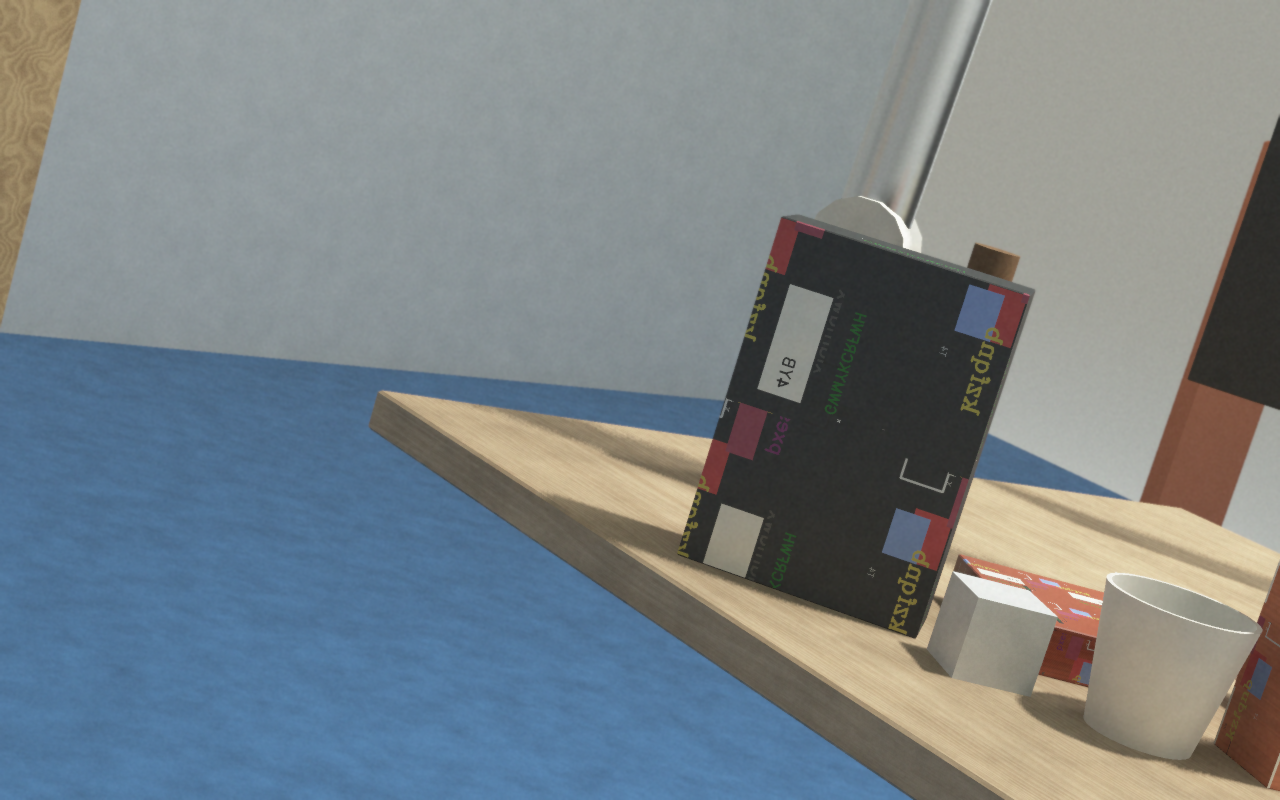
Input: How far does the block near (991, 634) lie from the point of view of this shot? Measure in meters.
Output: 1.24 m
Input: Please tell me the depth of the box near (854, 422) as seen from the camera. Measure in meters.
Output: 1.30 m
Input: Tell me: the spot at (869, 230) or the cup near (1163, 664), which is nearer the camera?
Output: the cup near (1163, 664)
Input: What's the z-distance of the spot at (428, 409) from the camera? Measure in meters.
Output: 1.53 m
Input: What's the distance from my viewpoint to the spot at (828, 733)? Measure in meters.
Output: 1.15 m
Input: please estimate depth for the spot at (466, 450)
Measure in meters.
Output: 1.45 m
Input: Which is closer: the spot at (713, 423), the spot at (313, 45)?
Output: the spot at (313, 45)
